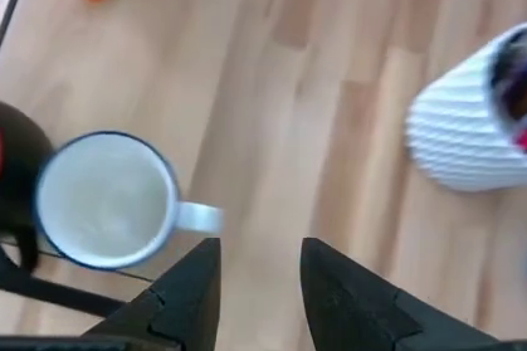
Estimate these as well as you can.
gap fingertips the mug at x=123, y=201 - 8.1 inches
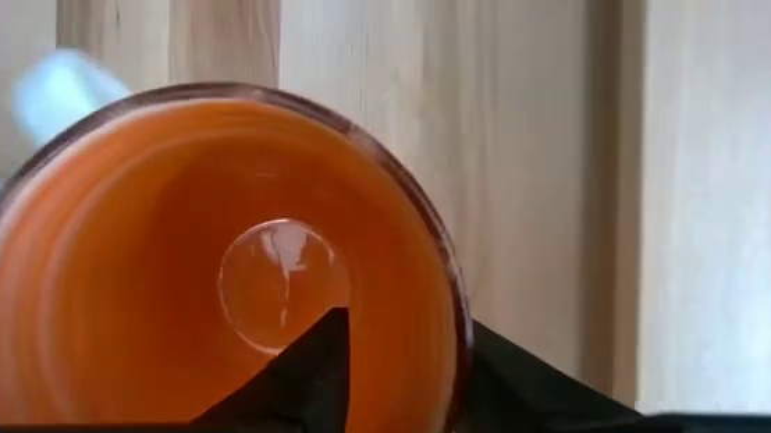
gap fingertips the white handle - 6.3 inches
